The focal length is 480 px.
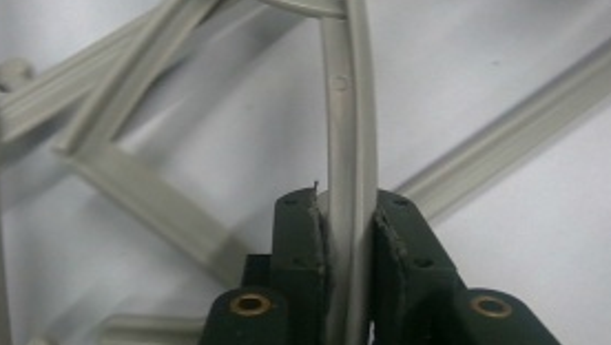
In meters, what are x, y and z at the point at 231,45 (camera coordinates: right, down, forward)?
(-0.022, -0.038, 0.145)

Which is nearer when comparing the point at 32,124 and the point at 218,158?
the point at 32,124

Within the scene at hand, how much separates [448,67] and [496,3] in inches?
1.18

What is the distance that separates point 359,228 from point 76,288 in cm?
7.4

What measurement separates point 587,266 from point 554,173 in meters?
0.03

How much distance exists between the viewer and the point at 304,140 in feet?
0.44

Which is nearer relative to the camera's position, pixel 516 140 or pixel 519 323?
pixel 519 323

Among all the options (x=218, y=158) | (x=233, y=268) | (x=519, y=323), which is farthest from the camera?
(x=218, y=158)

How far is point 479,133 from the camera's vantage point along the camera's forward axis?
5.34 inches

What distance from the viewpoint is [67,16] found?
149 millimetres

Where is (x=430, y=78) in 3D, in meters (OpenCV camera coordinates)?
(0.036, -0.027, 0.142)

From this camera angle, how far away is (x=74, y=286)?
4.56 inches

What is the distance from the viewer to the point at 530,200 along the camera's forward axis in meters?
0.13

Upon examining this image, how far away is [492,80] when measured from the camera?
0.14m

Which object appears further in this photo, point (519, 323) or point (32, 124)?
point (32, 124)

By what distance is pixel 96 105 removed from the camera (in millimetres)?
103

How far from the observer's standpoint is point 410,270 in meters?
0.07

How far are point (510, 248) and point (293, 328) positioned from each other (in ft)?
0.24

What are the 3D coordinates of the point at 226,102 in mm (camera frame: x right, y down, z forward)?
(-22, -20, 138)

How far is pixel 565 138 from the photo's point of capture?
5.34 inches

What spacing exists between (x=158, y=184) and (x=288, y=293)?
57 mm

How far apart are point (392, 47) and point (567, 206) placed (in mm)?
66

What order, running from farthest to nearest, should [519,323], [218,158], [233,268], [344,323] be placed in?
[218,158], [233,268], [344,323], [519,323]
